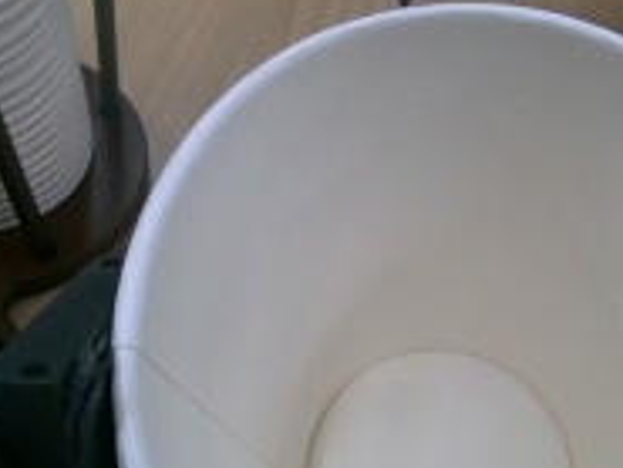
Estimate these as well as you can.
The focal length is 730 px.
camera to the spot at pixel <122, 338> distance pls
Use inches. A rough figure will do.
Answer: 3in
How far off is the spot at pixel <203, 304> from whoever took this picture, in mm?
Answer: 84mm
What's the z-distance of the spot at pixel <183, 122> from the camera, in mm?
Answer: 300mm
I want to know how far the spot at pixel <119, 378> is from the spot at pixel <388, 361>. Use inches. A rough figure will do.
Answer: 3in
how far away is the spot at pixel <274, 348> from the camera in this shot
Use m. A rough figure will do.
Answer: 0.10m
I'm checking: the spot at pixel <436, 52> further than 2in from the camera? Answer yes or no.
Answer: yes
